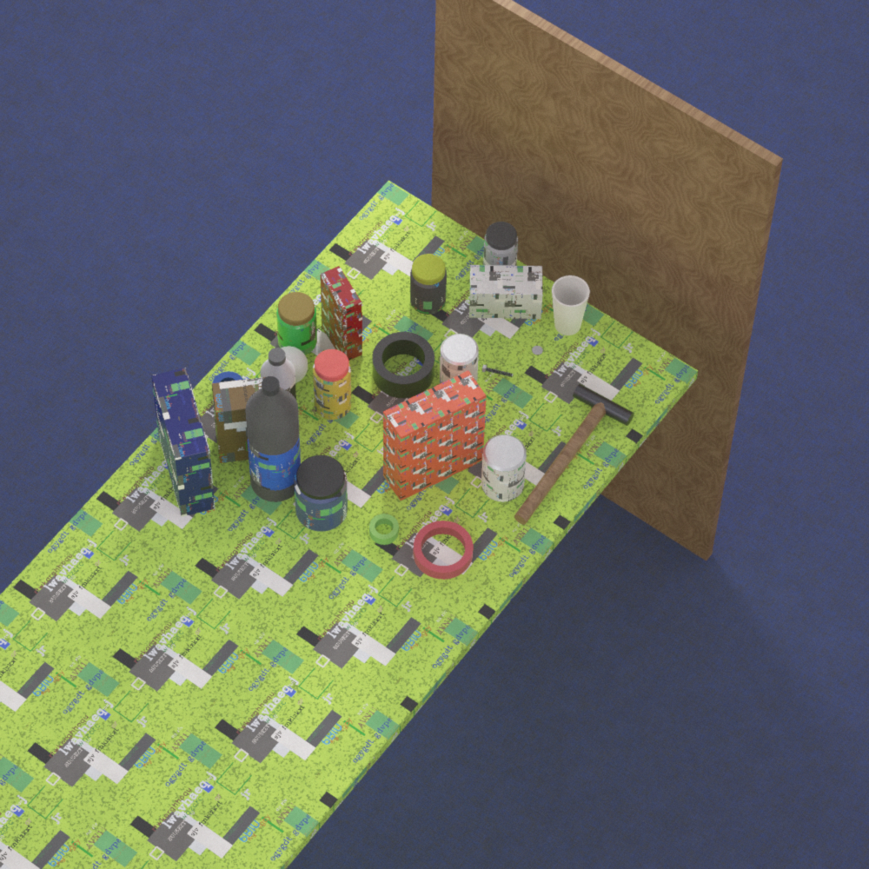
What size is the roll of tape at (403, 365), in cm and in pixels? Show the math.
Actual span ≈ 12.0 cm
Edges: (403, 332), (403, 398)
Span in the image = 398 - 332 = 66 px
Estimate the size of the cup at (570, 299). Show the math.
Actual span ≈ 10.9 cm
Edges: (570, 275), (570, 334)
Span in the image = 334 - 275 = 59 px
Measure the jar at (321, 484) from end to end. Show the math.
Actual span ≈ 13.8 cm
Edges: (321, 454), (321, 531)
Span in the image = 531 - 454 = 77 px
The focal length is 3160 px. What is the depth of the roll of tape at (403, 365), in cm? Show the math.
Distance = focal length · actual span / span in the image = 3160 · 12.0 / 66 = 574.5 cm
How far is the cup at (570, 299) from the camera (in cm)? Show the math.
Distance = focal length · actual span / span in the image = 3160 · 10.9 / 59 = 583.8 cm
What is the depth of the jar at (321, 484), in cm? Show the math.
Distance = focal length · actual span / span in the image = 3160 · 13.8 / 77 = 566.3 cm
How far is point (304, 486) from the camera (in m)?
5.33
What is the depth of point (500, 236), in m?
5.61
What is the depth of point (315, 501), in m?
5.33
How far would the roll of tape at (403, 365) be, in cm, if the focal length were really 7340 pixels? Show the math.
Distance = focal length · actual span / span in the image = 7340 · 12.0 / 66 = 1334.5 cm
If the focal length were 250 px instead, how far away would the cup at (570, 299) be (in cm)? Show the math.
Distance = focal length · actual span / span in the image = 250 · 10.9 / 59 = 46.2 cm
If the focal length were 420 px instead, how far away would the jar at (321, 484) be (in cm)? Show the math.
Distance = focal length · actual span / span in the image = 420 · 13.8 / 77 = 75.3 cm
